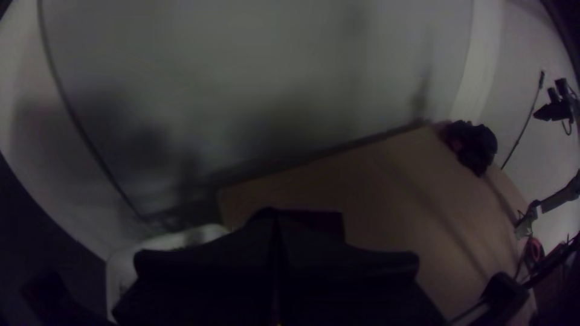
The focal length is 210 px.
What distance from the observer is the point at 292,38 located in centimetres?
50.1

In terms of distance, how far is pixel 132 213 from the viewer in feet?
2.380

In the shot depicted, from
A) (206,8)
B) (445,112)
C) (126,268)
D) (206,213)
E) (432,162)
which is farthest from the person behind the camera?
(445,112)

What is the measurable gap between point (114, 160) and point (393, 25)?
1.085 m

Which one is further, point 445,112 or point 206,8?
point 445,112

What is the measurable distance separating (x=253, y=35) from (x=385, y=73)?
1.743 feet

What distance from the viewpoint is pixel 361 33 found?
535 mm

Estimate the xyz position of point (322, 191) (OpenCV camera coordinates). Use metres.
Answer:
(0.133, 0.069, 0.580)

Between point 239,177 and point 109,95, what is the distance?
546 millimetres

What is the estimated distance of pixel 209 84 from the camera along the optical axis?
522 mm

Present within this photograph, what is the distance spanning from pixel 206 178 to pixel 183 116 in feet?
0.877

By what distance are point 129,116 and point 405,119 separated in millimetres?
1160

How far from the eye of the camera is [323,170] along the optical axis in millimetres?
635

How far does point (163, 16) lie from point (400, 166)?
0.833 meters

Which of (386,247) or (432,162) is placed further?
(432,162)

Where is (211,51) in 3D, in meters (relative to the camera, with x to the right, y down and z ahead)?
(-0.164, -0.298, 0.461)

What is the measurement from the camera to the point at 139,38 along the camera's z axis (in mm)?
362

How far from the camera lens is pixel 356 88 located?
0.683 meters

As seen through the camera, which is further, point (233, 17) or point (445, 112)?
point (445, 112)

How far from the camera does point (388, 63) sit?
0.643 m

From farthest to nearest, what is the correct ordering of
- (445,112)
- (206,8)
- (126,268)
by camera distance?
(445,112) > (126,268) > (206,8)

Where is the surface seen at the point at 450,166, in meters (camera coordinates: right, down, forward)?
(0.680, -0.003, 0.599)

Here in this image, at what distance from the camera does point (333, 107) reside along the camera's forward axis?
709mm
